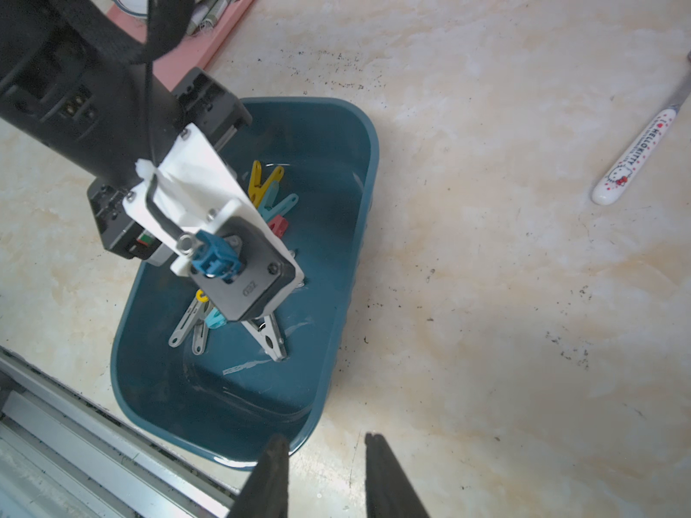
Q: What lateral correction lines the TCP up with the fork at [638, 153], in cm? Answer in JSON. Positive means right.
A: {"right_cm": 21.1}
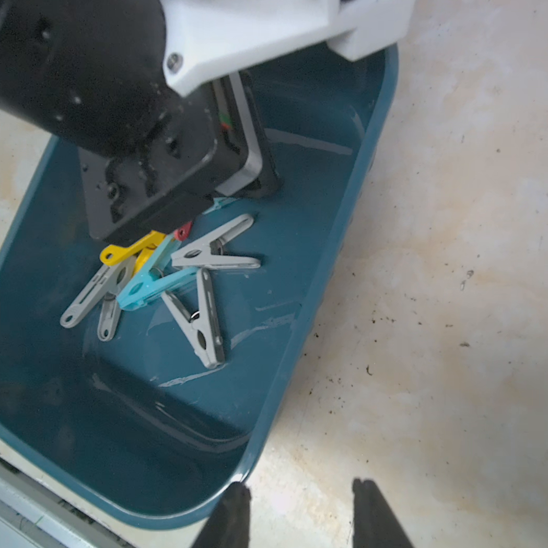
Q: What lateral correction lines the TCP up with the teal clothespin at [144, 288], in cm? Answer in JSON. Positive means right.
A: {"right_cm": -10.2}
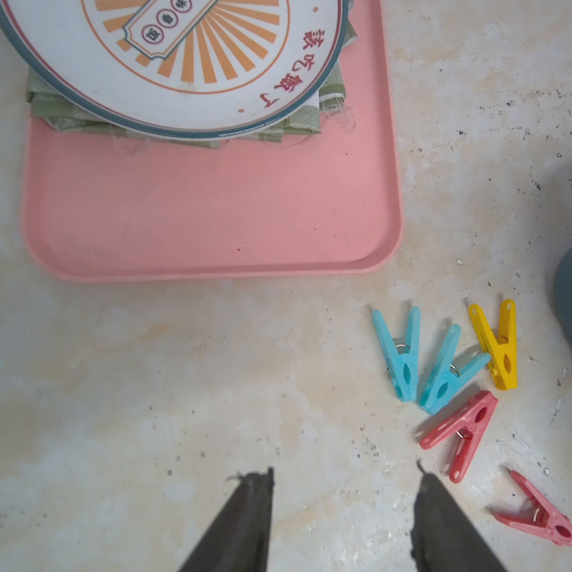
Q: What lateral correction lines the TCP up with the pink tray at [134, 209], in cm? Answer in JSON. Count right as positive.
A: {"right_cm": -11.7}
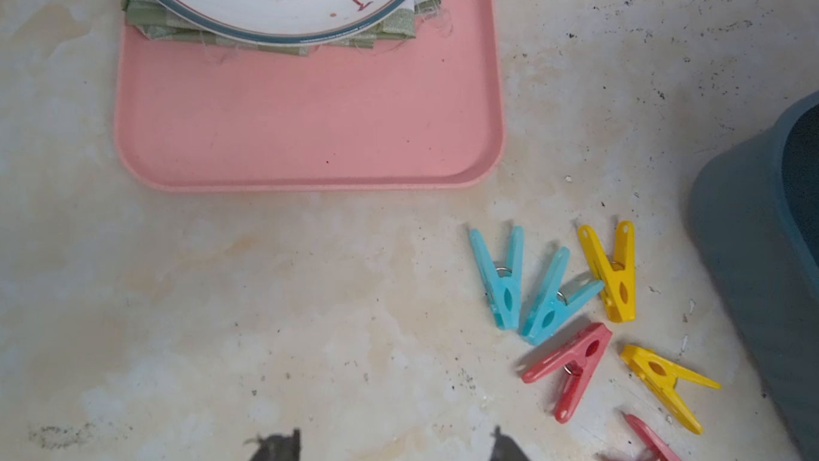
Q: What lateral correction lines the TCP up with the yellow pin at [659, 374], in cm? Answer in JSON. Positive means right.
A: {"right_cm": 15.9}
